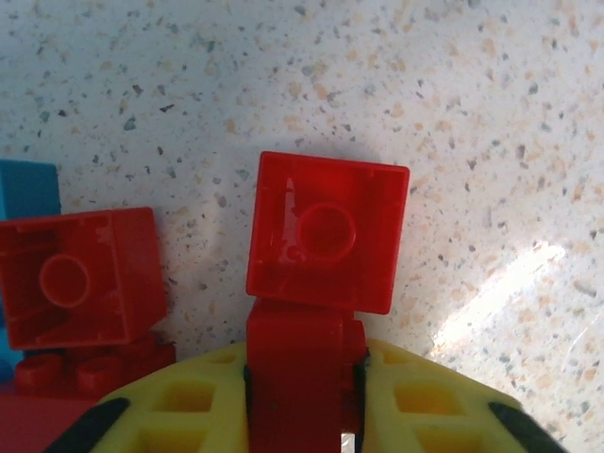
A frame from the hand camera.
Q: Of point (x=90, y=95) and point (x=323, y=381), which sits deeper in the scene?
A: Point (x=90, y=95).
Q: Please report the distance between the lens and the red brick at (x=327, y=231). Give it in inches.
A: Approximately 3.3 inches.
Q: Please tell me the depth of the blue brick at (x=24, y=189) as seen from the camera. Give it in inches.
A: Approximately 3.8 inches.
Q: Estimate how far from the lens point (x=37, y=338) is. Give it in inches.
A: Approximately 3.5 inches.
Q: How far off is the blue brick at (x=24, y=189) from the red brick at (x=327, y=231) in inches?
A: Approximately 3.2 inches.
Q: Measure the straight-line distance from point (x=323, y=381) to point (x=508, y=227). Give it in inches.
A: Approximately 2.5 inches.
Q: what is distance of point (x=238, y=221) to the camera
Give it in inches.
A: Approximately 4.1 inches.
